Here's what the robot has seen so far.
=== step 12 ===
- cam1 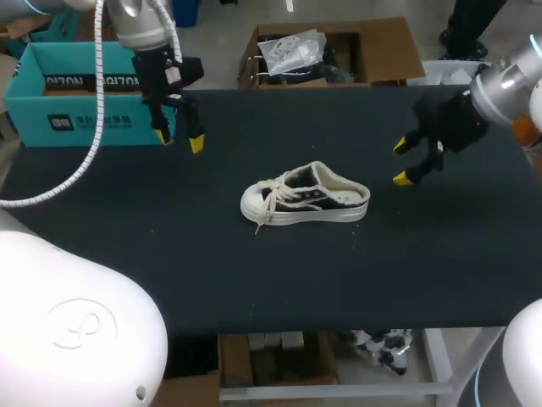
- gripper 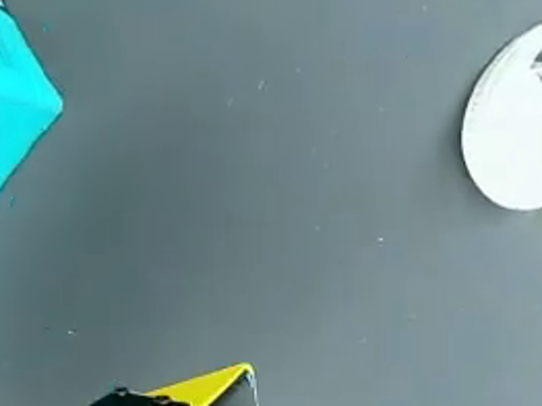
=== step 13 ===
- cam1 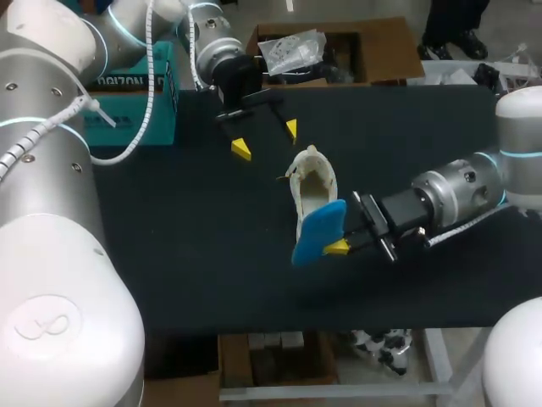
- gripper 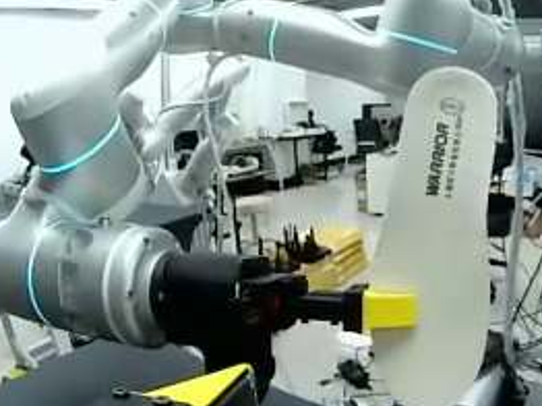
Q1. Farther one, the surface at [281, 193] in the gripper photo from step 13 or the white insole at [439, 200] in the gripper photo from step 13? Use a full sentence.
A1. Of the surface at [281, 193] in the gripper photo from step 13 and the white insole at [439, 200] in the gripper photo from step 13, the more distant from the viewpoint is the surface at [281, 193] in the gripper photo from step 13.

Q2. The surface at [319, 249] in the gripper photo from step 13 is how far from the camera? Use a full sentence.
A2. The surface at [319, 249] in the gripper photo from step 13 has a depth from the camera of 100.3 in.

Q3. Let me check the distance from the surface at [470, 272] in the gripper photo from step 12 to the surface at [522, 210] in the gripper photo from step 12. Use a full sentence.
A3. As the crow flies, the surface at [470, 272] in the gripper photo from step 12 to the surface at [522, 210] in the gripper photo from step 12 is 2.2 in.

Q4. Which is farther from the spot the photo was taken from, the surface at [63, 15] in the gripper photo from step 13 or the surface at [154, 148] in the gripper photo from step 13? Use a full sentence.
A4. As for the surface at [63, 15] in the gripper photo from step 13 and the surface at [154, 148] in the gripper photo from step 13, the farther away is the surface at [63, 15] in the gripper photo from step 13.

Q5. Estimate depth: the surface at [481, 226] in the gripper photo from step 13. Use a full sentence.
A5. The range from the camera to the surface at [481, 226] in the gripper photo from step 13 is 10.5 in.

